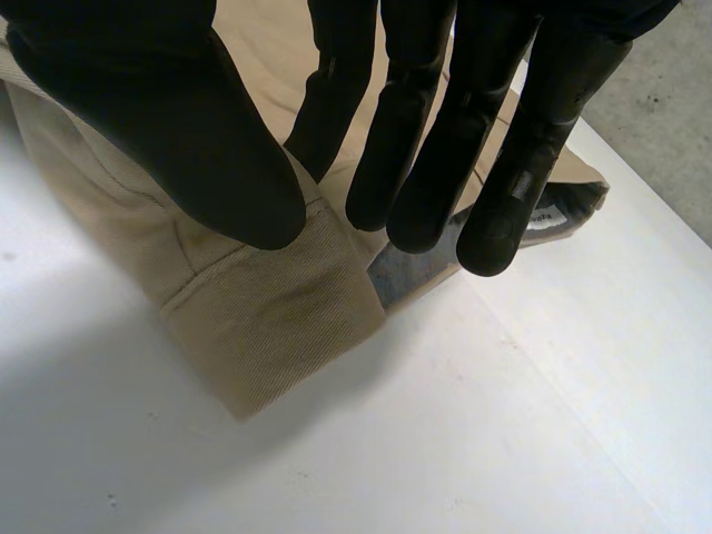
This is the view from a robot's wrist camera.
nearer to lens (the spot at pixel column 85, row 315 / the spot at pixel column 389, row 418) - The spot at pixel column 85, row 315
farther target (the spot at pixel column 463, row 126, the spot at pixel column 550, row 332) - The spot at pixel column 550, row 332
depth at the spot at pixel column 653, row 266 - 41.9 cm
